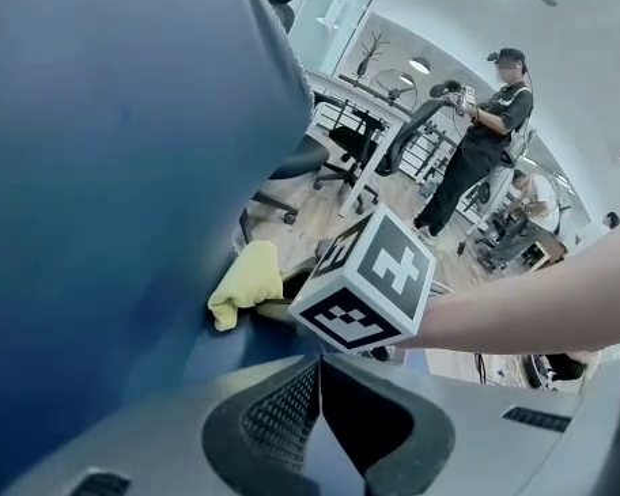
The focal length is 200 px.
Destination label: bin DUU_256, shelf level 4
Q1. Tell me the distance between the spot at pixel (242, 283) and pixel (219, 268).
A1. 3.5 centimetres

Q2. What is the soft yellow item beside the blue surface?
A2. A cloth

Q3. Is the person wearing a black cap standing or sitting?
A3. Standing

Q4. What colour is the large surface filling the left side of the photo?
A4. The large surface on the left is blue.

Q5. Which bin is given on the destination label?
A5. DUU_256

